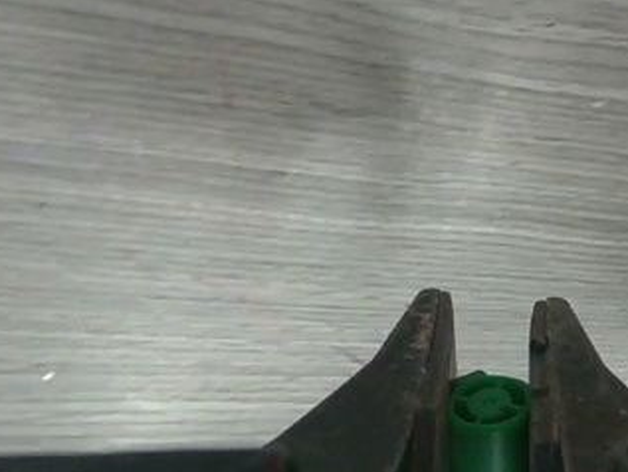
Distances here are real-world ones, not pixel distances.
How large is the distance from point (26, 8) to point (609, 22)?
10.7cm

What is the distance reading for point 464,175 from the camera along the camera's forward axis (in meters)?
0.182

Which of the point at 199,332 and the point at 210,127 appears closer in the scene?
the point at 210,127

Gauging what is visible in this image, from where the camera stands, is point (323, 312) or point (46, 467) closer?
point (46, 467)

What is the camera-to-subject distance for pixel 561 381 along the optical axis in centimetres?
9.5

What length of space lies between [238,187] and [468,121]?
48 millimetres

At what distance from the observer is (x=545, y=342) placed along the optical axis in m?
0.110

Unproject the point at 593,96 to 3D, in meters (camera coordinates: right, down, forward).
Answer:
(0.060, -0.030, 0.176)

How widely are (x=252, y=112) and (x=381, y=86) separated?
0.98 inches

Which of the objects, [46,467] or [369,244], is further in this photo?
[369,244]

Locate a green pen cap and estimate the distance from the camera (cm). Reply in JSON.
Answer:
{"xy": [490, 471], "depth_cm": 11.9}

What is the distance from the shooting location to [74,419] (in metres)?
0.199

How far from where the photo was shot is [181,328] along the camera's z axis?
19.1 centimetres

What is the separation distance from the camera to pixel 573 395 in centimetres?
9.2

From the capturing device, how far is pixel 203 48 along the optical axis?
15.8 cm

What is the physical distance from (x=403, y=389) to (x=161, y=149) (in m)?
0.085

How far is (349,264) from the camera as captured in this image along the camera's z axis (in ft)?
0.621

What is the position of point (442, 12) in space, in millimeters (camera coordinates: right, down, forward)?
(25, -42, 161)
